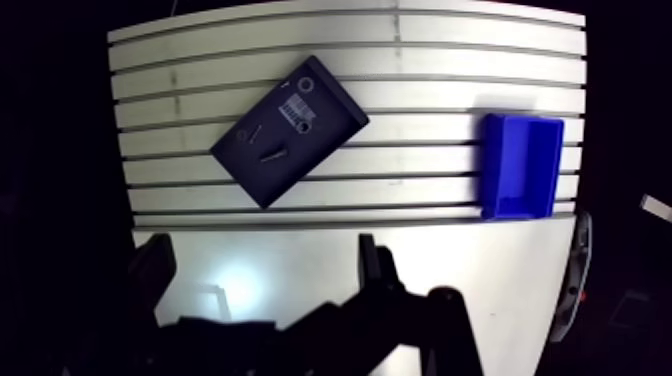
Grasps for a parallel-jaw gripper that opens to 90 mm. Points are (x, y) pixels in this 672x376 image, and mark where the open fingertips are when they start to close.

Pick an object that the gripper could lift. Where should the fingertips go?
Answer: [[316, 146], [331, 165]]

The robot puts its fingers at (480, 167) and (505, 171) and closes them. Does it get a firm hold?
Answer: Yes

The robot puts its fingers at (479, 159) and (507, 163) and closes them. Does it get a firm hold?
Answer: Yes

